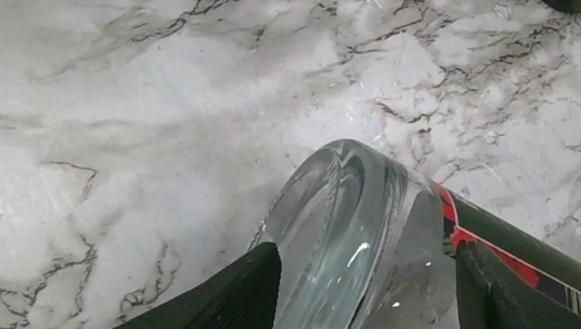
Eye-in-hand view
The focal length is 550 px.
Can you tell how far the spot at pixel (471, 177) is from the camera?
25.4 centimeters or so.

how far apart the spot at pixel (487, 194) and the spot at pixel (471, 177)
approx 1.2 centimeters

Camera-to-spot at pixel (429, 156) range?
24.9 centimeters.

